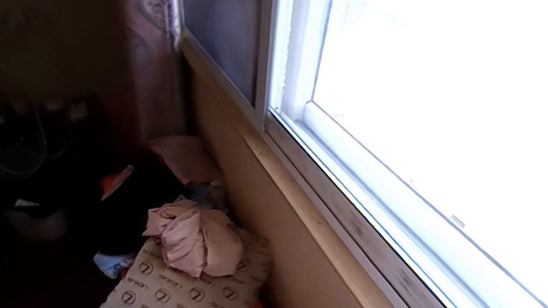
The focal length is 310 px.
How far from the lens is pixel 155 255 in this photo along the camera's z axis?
1048mm

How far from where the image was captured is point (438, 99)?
1.007m

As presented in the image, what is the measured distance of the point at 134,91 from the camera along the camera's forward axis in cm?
150.8

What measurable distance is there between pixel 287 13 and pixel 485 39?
59.3cm

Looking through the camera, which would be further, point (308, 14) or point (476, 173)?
point (476, 173)

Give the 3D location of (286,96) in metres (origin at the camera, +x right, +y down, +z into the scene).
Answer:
(0.038, -0.171, 0.920)

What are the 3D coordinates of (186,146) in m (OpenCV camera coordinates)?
(-0.444, -0.038, 1.574)

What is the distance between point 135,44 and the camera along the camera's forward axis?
1330 millimetres

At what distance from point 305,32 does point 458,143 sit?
62.0 cm

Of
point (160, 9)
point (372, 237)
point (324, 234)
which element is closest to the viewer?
point (372, 237)

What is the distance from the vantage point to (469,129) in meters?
0.982

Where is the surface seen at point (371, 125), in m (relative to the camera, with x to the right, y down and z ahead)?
(0.352, -0.103, 1.122)

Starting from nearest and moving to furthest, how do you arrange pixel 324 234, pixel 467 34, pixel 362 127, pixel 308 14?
pixel 324 234 → pixel 308 14 → pixel 467 34 → pixel 362 127

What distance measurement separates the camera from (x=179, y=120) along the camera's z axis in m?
1.530

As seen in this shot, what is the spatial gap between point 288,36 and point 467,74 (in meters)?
0.566

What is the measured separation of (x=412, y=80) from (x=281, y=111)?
45.8cm

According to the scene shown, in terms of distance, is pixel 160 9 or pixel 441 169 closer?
pixel 441 169

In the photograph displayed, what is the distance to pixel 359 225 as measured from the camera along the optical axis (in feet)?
2.053

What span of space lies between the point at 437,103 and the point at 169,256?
992mm

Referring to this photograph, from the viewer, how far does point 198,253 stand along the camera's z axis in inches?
39.47

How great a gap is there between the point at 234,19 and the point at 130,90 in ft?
2.195

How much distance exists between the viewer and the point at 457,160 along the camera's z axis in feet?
3.340

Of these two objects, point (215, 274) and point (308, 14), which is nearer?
point (308, 14)
